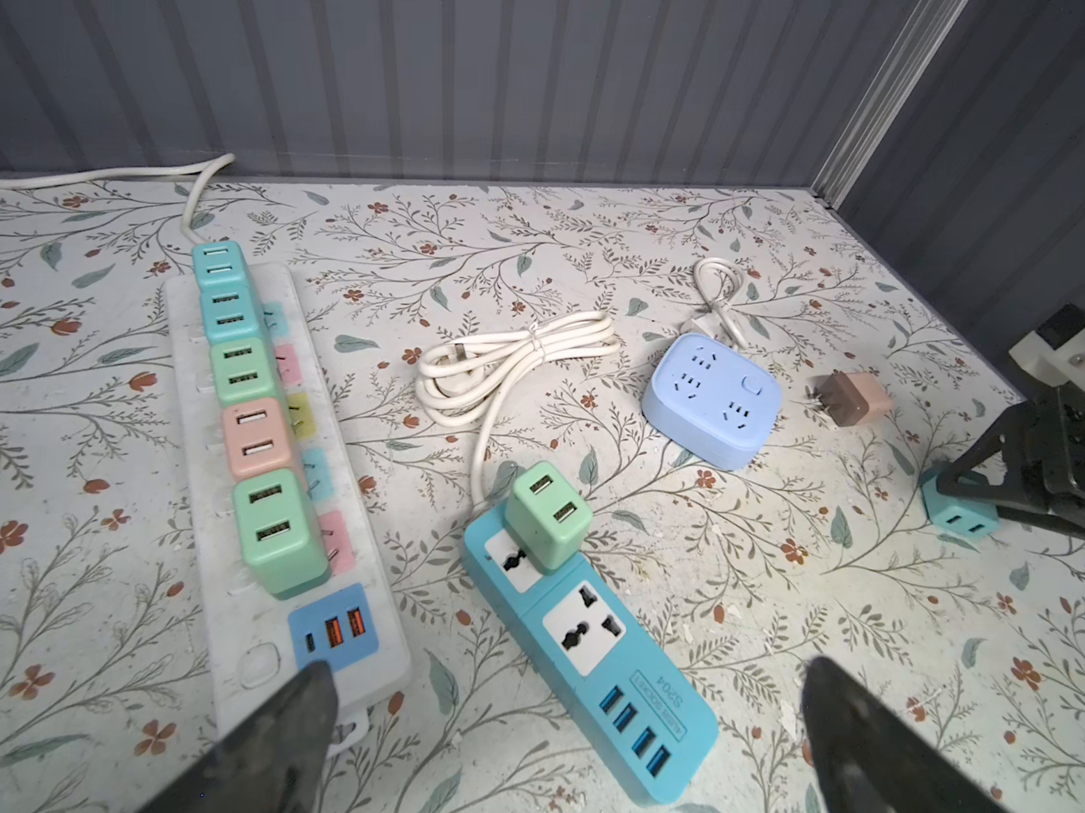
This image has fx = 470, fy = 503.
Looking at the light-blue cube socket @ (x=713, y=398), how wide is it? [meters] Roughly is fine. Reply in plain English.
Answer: The span of the light-blue cube socket @ (x=713, y=398) from edge to edge is 0.10 meters.
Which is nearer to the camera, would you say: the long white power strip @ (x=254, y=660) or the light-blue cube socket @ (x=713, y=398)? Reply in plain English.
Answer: Between the long white power strip @ (x=254, y=660) and the light-blue cube socket @ (x=713, y=398), the lens is nearest to the long white power strip.
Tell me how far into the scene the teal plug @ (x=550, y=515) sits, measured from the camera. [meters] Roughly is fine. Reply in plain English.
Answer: From where the picture was taken, the teal plug @ (x=550, y=515) is about 0.23 meters away.
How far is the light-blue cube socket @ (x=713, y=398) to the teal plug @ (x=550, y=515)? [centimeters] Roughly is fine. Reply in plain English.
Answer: distance from the light-blue cube socket @ (x=713, y=398) to the teal plug @ (x=550, y=515) is roughly 19 centimeters
